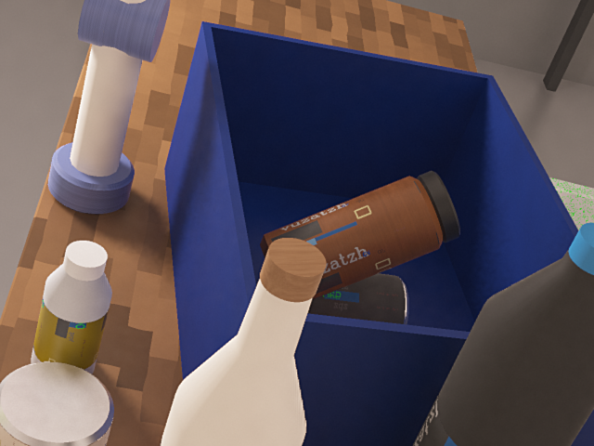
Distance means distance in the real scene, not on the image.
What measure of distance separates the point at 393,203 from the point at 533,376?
0.253 m

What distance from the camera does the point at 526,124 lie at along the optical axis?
3.074 metres

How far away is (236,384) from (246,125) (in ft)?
1.777

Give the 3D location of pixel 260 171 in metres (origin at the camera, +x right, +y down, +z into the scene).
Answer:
(-0.038, -0.053, 1.119)

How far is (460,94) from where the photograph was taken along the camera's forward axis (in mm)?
1096

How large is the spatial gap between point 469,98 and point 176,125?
0.967ft

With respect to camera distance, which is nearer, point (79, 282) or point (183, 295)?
point (79, 282)

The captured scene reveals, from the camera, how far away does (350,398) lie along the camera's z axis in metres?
0.767

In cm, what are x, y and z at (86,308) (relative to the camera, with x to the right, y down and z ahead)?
(-15.4, 6.2, 79.8)

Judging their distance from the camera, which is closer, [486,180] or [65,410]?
[65,410]

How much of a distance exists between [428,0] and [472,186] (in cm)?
221.1

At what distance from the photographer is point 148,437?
2.702 ft

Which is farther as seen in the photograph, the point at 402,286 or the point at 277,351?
the point at 402,286

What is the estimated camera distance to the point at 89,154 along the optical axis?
3.258 feet

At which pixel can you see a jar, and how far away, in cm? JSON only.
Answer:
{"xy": [376, 229], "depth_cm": 85.0}

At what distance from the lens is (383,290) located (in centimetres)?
93.7

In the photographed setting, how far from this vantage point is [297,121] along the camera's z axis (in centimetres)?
108.8

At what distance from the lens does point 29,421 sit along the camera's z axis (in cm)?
75.9
